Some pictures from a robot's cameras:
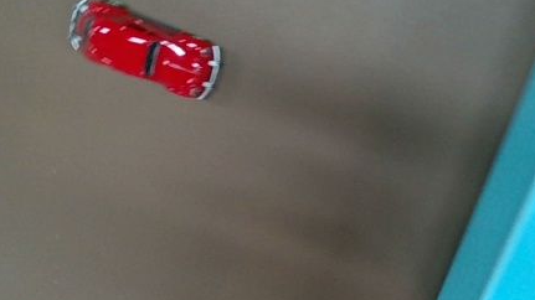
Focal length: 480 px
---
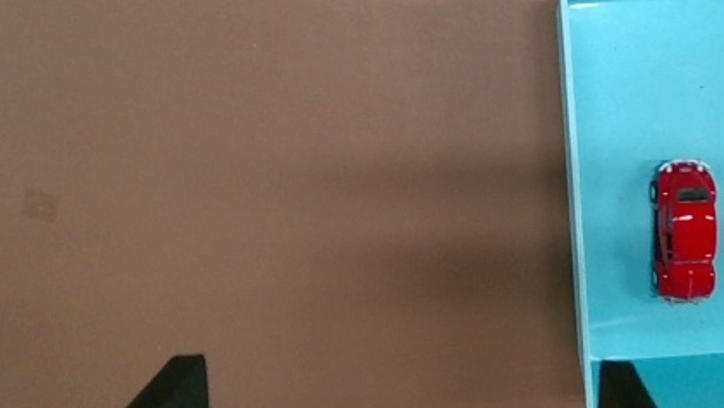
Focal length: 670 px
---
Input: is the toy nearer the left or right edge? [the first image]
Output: left
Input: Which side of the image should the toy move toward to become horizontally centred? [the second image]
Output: left
